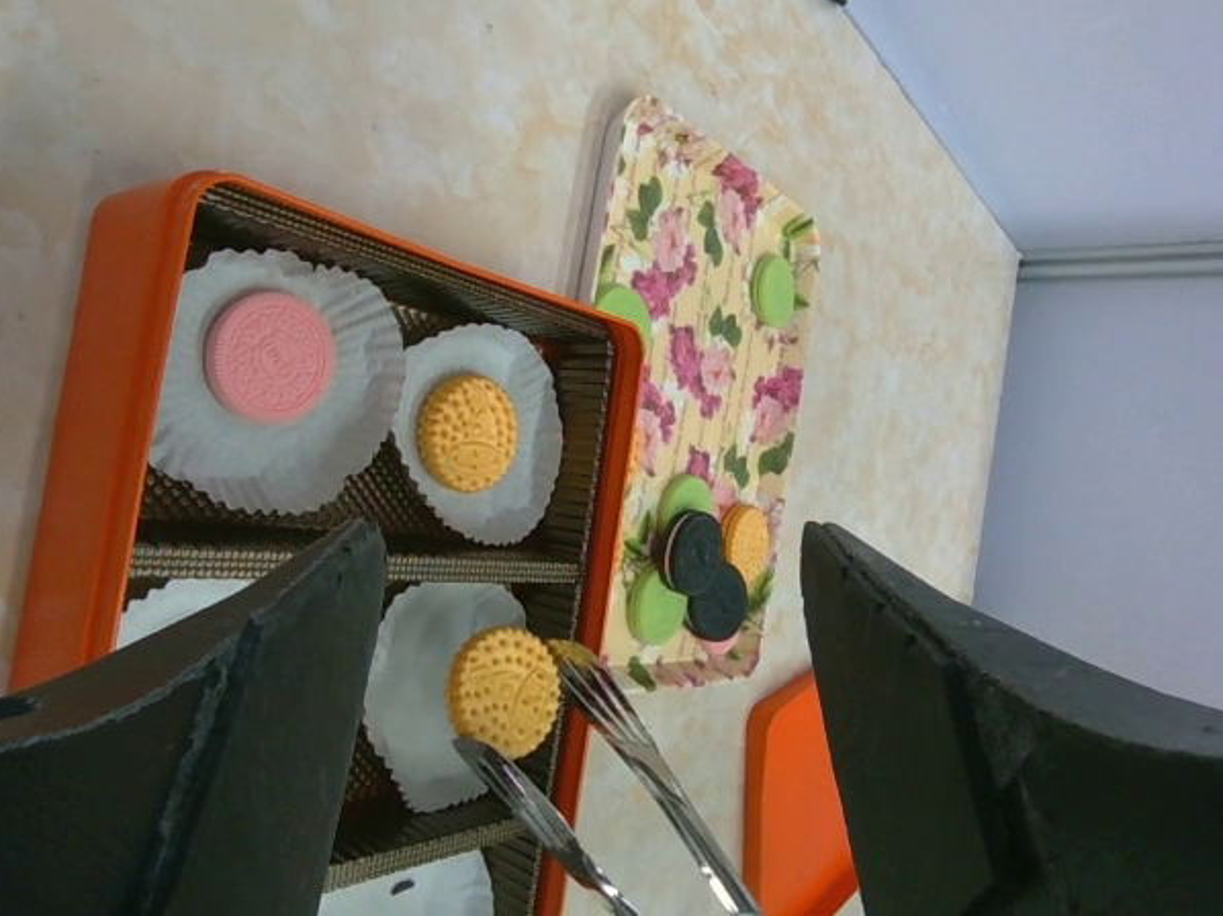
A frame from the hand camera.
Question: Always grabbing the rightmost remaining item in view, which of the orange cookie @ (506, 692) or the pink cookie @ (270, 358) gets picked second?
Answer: the pink cookie

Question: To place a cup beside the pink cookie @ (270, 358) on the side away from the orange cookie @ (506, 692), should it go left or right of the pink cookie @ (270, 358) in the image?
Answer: left

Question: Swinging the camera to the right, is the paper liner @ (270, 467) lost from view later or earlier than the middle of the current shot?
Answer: earlier

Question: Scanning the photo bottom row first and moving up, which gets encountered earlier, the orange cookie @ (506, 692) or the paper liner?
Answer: the orange cookie

